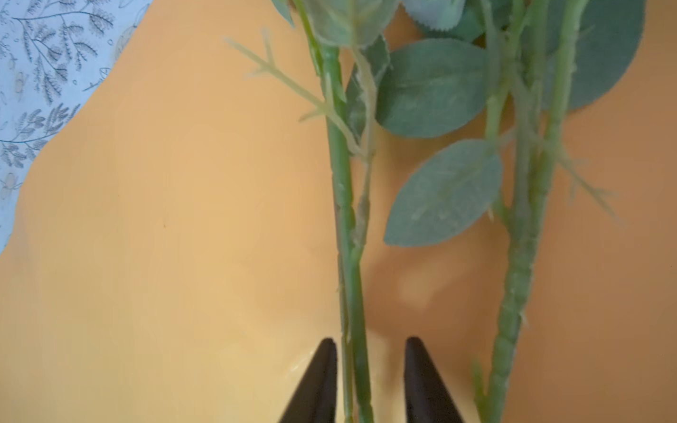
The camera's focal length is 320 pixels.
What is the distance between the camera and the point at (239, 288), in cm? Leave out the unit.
14
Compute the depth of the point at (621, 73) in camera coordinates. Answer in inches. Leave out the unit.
3
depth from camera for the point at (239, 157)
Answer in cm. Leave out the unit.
14
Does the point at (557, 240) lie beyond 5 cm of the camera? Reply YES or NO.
YES
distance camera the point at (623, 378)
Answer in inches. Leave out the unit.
3
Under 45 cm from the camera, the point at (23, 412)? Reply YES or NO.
YES
